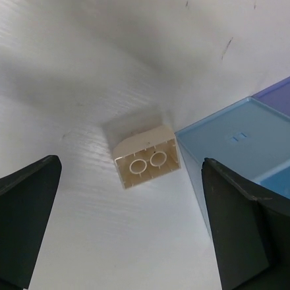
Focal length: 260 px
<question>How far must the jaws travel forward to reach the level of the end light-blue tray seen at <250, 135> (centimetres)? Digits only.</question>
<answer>3.2</answer>
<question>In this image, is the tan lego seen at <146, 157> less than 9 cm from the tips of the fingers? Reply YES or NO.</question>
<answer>YES</answer>
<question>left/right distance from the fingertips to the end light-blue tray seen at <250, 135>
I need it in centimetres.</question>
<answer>right by 8.4</answer>
